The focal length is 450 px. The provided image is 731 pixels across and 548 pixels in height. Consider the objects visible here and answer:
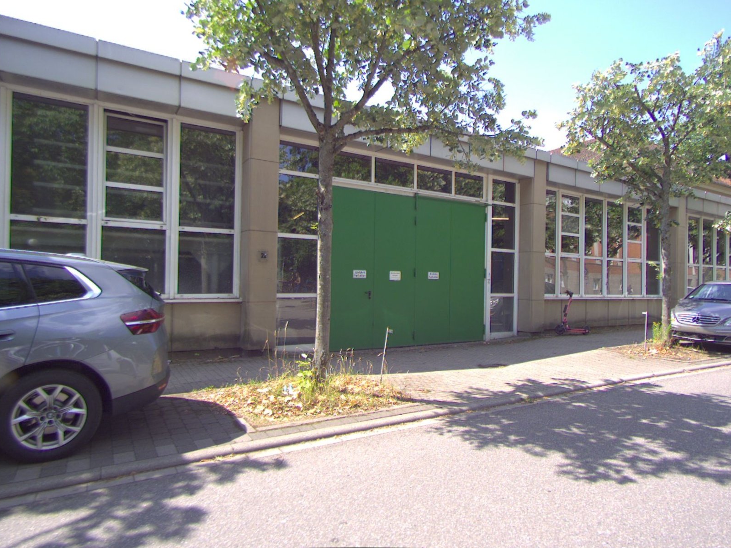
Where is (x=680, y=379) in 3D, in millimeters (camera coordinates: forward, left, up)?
(6999, -4891, -1571)

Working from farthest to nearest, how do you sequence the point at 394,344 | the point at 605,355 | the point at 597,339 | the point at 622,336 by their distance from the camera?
the point at 622,336, the point at 597,339, the point at 394,344, the point at 605,355

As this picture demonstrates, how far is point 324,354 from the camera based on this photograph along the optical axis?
868 centimetres

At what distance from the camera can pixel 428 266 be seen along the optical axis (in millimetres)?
10862

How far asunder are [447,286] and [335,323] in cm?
321

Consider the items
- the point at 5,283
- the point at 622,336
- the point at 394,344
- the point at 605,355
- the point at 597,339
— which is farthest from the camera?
the point at 622,336

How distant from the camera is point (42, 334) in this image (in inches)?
139

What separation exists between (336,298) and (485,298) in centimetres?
439

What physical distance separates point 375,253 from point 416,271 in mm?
1226

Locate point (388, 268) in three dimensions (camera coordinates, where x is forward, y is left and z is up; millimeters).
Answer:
(10244, -516, 125)

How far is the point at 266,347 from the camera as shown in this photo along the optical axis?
27.0 ft

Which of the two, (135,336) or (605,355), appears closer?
(135,336)

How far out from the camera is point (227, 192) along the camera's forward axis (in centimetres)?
848

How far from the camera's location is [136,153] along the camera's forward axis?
7.76 metres

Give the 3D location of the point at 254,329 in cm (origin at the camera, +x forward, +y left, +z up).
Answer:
(812, 200, -96)

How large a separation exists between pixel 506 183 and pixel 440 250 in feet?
11.6

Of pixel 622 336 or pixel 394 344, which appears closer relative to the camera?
pixel 394 344

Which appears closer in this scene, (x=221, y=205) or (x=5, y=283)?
(x=5, y=283)

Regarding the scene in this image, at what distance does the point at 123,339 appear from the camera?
3910 millimetres

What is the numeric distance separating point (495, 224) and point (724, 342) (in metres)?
22.7

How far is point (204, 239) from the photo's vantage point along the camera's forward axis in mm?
8634

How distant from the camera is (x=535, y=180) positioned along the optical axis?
12099 mm

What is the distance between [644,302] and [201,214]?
14865 millimetres
